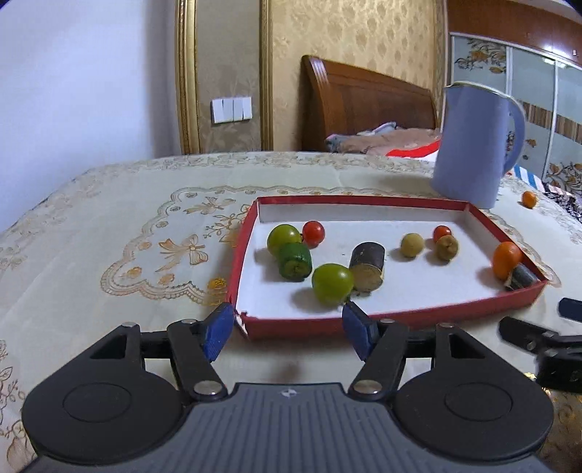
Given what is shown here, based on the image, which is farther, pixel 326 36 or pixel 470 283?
pixel 326 36

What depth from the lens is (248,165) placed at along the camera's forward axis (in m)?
0.567

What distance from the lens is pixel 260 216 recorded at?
33.7cm

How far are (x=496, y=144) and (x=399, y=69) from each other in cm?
181.1

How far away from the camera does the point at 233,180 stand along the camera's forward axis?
1.607 feet

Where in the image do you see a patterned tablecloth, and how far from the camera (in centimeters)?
(109, 226), 34.4 centimeters

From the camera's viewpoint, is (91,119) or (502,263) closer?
(502,263)

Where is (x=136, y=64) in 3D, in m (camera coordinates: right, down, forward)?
(-0.518, -0.604, 0.675)

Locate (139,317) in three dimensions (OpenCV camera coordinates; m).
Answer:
(-0.129, 0.065, 0.204)

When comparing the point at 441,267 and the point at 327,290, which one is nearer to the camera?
the point at 327,290

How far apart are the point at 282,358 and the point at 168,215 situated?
282 millimetres

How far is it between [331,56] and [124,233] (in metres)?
1.389

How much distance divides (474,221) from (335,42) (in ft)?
4.450

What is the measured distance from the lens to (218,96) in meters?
0.867

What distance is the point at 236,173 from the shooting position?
1.714 ft

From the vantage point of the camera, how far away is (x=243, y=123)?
99.1 centimetres

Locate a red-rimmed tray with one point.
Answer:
[399,316]

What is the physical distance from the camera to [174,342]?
0.265ft

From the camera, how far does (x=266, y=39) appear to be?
34.07 inches
